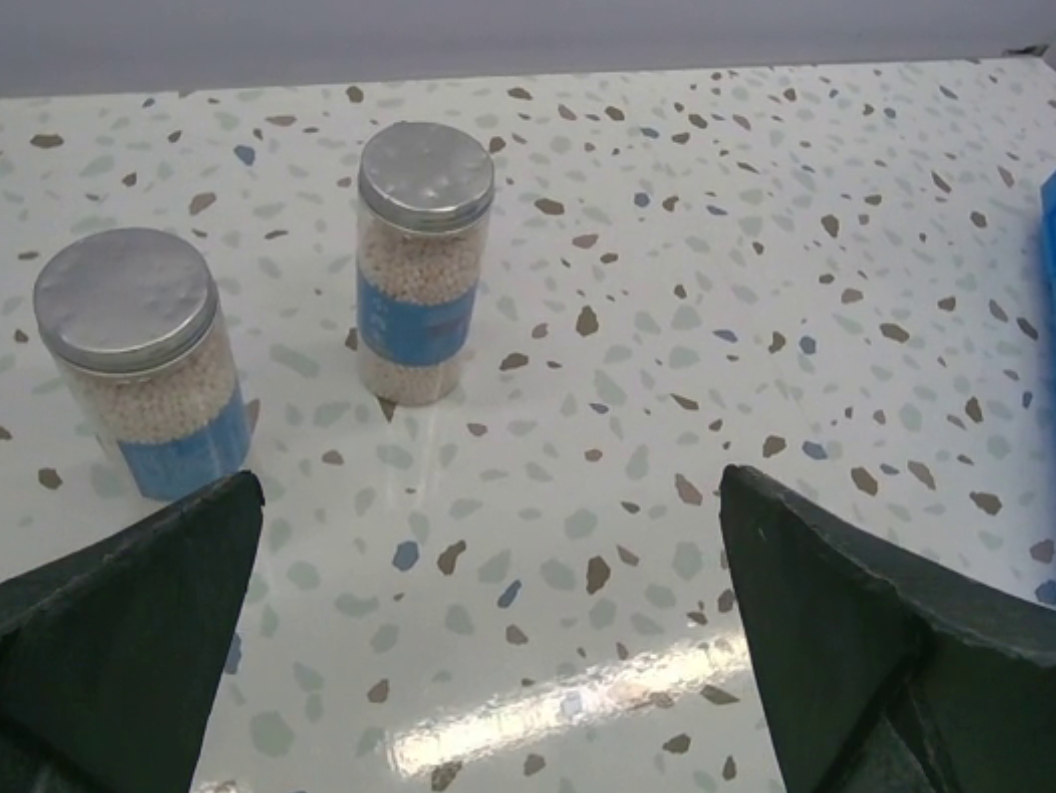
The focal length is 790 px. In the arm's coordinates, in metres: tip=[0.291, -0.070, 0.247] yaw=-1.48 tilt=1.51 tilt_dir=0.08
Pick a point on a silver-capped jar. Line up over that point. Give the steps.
Silver-capped jar: at (127, 296)
Going straight down, the gripper lands at: (430, 747)
Gap right in the picture ≈ -0.119 m
Gap up in the picture ≈ 0.107 m
Picture right, in the arm's axes = (cos(yaw), sin(yaw)) = (cos(-1.48), sin(-1.48)) = (0.091, -0.996)
Picture up, in the arm's axes = (-sin(yaw), cos(yaw)) = (0.996, 0.091)
Move = gap right · picture right + gap up · picture up = -0.119 · (0.091, -0.996) + 0.107 · (0.996, 0.091) = (0.096, 0.128) m
Goal = tip + move = (0.291, -0.070) + (0.096, 0.128) = (0.387, 0.058) m
Length of the move = √(0.096² + 0.128²) = 0.160 m
Lined up to begin with (within 0.02 m)? 0.160 ≥ 0.02, so no
